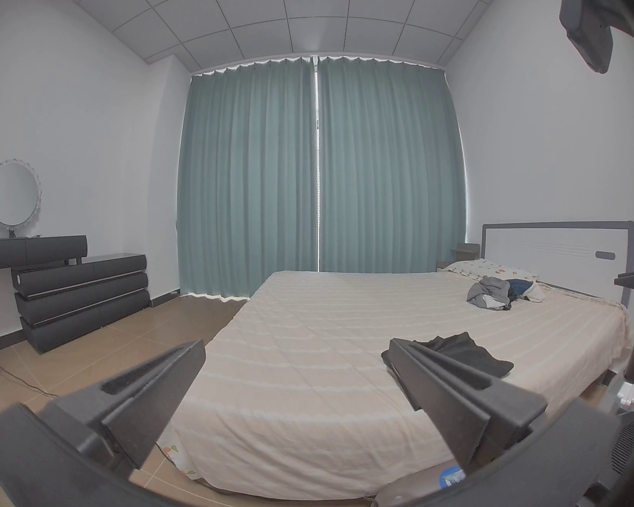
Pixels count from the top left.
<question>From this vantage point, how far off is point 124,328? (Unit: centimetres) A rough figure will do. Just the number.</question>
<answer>111</answer>
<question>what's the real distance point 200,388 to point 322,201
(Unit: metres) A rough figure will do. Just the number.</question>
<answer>1.86</answer>
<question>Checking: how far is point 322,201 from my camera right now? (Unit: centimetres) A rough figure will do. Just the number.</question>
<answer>199</answer>
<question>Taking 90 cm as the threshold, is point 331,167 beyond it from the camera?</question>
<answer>Yes</answer>
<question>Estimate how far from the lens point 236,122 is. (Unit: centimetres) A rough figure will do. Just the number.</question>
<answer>190</answer>
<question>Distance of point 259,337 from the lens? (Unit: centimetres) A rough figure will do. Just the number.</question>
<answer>58</answer>
